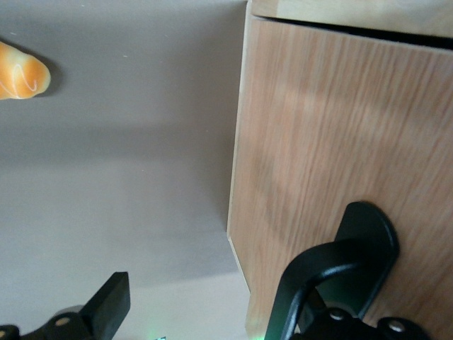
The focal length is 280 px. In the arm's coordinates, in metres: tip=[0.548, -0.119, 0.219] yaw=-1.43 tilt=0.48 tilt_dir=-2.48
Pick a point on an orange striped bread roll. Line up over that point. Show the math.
Orange striped bread roll: at (24, 76)
Spot straight below the gripper: (173, 125)
Offset right in the picture ≈ -0.130 m
Offset up in the picture ≈ 0.074 m
Picture right, in the arm's axes = (cos(yaw), sin(yaw)) = (cos(-1.43), sin(-1.43)) = (0.140, -0.990)
Picture up, in the arm's axes = (-sin(yaw), cos(yaw)) = (0.990, 0.140)
Move = offset right × picture right + offset up × picture up = -0.130 × (0.140, -0.990) + 0.074 × (0.990, 0.140) = (0.055, 0.139) m
Target = tip + move = (0.548, -0.119) + (0.055, 0.139) = (0.603, 0.020) m
Length of the move = √(0.055² + 0.139²) = 0.149 m
Lined up already (within 0.02 m)? 0.149 ≥ 0.02, so no
